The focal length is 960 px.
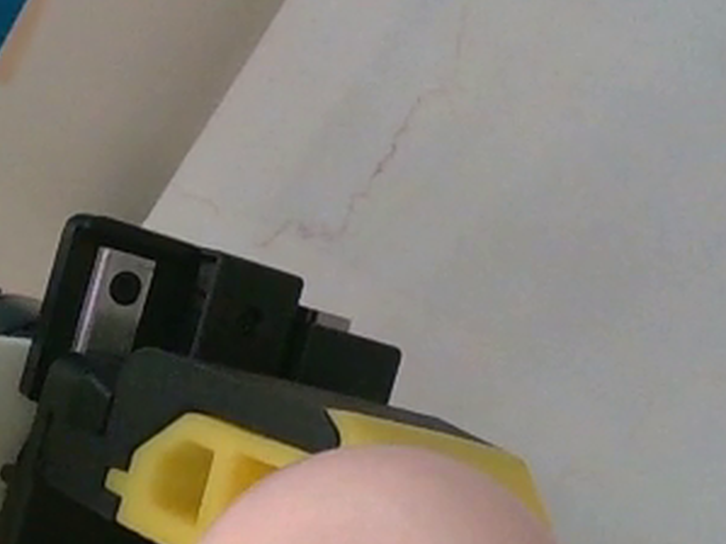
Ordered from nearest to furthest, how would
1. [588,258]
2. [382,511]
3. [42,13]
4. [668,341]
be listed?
[382,511], [668,341], [588,258], [42,13]

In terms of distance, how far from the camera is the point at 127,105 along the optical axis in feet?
2.284

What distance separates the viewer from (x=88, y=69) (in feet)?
2.202

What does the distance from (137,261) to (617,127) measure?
259mm

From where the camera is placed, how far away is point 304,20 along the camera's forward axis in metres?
0.609

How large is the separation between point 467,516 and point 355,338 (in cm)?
10.8

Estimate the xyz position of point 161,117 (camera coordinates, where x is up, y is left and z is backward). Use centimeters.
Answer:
(11.5, 15.1, -71.3)

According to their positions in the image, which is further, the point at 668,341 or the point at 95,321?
the point at 668,341

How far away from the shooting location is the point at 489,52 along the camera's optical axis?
462 mm

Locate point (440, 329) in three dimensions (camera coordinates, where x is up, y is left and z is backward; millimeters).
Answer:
(-25, -33, -415)

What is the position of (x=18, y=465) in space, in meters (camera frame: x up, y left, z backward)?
(-0.033, 0.059, -0.158)

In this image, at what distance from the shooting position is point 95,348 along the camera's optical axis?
0.554 feet

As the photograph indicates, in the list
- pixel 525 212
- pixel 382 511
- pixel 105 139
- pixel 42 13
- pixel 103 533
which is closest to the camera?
pixel 382 511

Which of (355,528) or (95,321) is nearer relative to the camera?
(355,528)

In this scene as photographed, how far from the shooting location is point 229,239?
0.576m

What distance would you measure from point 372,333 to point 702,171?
0.165 metres

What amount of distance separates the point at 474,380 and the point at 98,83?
16.29 inches

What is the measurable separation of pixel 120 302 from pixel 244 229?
398mm

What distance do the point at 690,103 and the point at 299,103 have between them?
0.266 meters

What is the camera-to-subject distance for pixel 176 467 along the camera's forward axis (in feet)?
0.443

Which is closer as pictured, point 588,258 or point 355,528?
point 355,528

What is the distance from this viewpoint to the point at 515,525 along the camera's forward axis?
0.303 ft

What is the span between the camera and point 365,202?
48.8 centimetres
